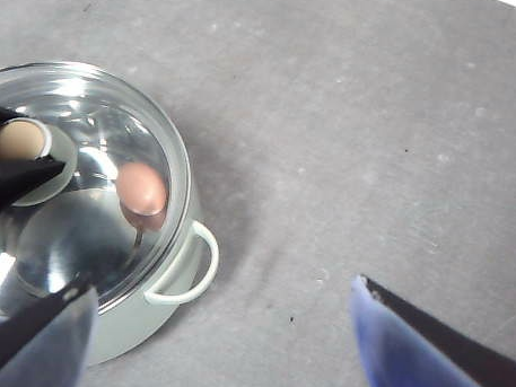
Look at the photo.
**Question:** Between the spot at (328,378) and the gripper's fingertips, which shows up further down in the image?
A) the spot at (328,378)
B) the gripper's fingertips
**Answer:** A) the spot at (328,378)

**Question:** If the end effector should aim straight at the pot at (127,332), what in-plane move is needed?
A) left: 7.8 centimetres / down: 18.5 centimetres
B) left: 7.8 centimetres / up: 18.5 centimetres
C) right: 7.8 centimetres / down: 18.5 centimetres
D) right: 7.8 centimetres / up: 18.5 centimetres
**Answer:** A) left: 7.8 centimetres / down: 18.5 centimetres

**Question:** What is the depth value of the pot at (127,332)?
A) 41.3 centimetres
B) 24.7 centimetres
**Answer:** A) 41.3 centimetres

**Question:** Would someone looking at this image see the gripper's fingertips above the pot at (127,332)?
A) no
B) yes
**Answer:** B) yes

